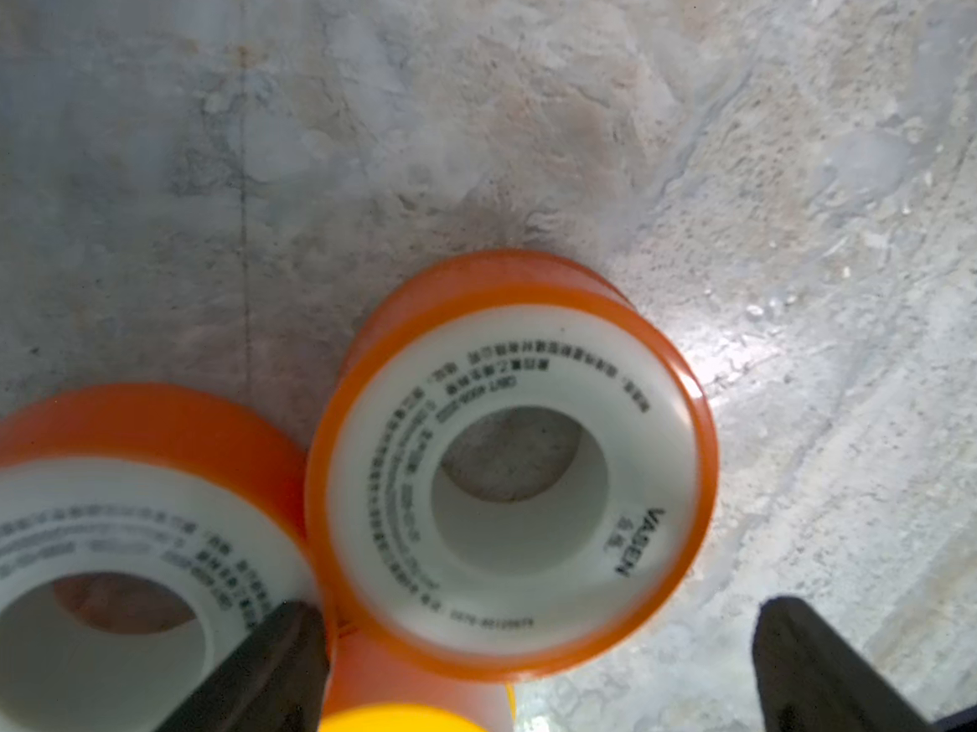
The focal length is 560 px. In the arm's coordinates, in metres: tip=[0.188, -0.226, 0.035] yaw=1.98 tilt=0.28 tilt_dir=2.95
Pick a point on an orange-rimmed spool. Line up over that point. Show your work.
Orange-rimmed spool: pixel (497, 592)
Spot straight below the gripper: (537, 596)
Error right in the picture ≈ -0.006 m
Error up in the picture ≈ 0.001 m
Picture right, in the arm's axes = (cos(yaw), sin(yaw)) = (cos(1.98), sin(1.98)) = (-0.398, 0.917)
Picture up, in the arm's axes = (-sin(yaw), cos(yaw)) = (-0.917, -0.398)
Move = error right × picture right + error up × picture up = -0.006 × (-0.398, 0.917) + 0.001 × (-0.917, -0.398) = (0.001, -0.006) m
Goal = tip + move = (0.188, -0.226) + (0.001, -0.006) = (0.189, -0.232) m
Length of the move = √(0.001² + (-0.006)²) = 0.006 m
Lined up already (within 0.02 m)? 0.006 < 0.02, so yes
